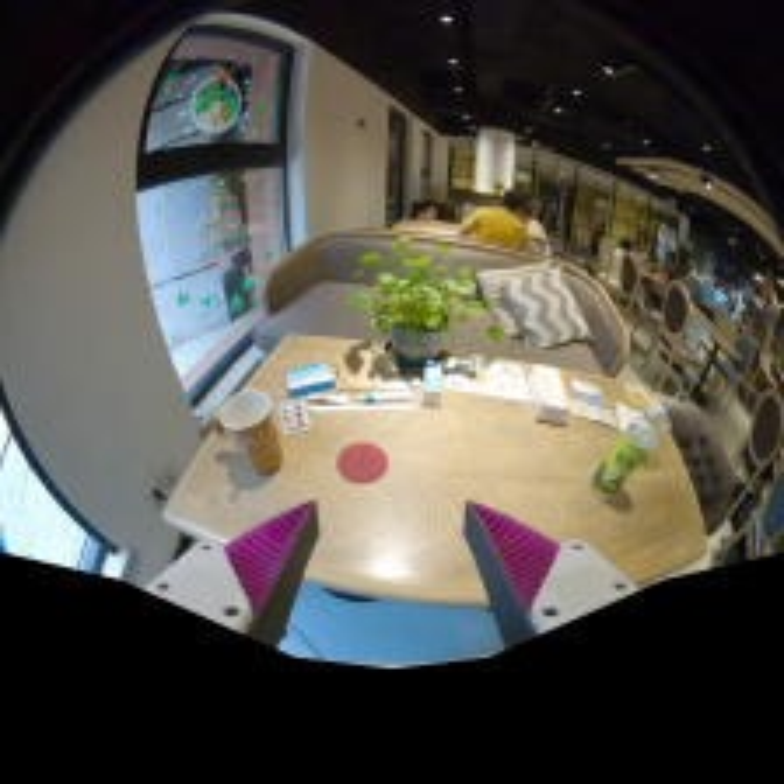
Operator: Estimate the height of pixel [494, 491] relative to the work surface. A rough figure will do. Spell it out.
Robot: Zero millimetres.
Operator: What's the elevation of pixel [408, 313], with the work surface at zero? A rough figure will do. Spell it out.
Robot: One hundred fifty-four millimetres.
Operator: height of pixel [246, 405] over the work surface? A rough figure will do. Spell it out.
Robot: One hundred four millimetres.
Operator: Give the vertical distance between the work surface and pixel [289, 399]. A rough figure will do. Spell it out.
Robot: Zero millimetres.
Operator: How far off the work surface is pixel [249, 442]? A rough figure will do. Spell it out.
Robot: Ninety-six millimetres.
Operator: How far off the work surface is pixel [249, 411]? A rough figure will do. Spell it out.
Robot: Ninety-one millimetres.
